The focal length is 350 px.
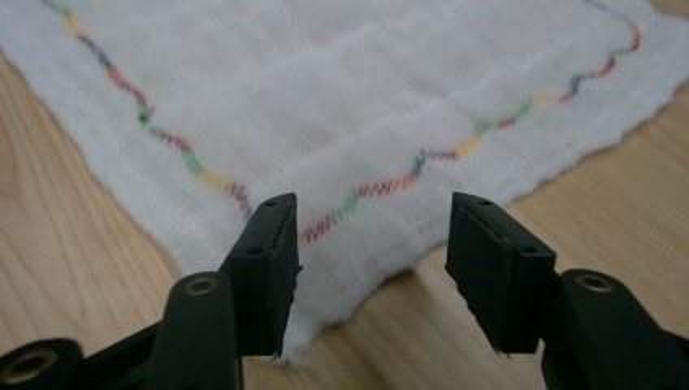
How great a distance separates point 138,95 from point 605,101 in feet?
0.68

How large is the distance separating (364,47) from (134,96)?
0.10 meters

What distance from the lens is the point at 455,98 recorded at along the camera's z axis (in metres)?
0.16

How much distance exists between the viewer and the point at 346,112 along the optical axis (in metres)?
0.14

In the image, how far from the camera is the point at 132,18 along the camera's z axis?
0.518 ft

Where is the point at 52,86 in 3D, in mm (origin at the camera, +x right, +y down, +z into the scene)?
(-114, -42, 138)

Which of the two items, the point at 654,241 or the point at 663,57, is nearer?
the point at 654,241

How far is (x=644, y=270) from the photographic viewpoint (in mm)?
130

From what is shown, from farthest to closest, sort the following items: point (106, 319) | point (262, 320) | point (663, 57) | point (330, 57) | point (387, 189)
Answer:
point (663, 57)
point (330, 57)
point (387, 189)
point (106, 319)
point (262, 320)

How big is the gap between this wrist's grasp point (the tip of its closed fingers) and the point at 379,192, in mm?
20

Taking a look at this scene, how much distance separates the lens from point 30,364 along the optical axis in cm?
5.1

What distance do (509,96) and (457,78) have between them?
25mm

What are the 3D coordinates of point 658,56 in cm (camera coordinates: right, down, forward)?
(16.3, -7.2, 18.2)

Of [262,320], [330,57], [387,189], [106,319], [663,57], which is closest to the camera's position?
[262,320]

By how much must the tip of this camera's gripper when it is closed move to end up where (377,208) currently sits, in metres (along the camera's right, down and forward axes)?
(0.003, -0.001, 0.016)

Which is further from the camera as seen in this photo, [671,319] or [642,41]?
[642,41]

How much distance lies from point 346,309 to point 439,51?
0.13 meters

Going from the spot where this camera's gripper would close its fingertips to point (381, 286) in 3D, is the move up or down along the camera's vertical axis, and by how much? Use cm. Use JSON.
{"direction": "down", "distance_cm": 2.4}

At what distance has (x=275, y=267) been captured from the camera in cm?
6.8

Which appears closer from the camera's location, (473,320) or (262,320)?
(262,320)

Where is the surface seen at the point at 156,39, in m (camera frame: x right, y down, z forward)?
(-0.082, -0.068, 0.154)

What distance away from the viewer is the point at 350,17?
0.17 meters

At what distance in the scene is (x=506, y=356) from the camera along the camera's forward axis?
4.39 inches

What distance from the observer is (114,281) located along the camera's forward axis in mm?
110

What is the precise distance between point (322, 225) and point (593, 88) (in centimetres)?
14.8

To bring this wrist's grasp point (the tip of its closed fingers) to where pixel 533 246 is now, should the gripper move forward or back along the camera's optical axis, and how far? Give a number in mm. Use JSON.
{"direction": "back", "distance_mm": 44}

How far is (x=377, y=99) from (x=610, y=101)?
0.11m
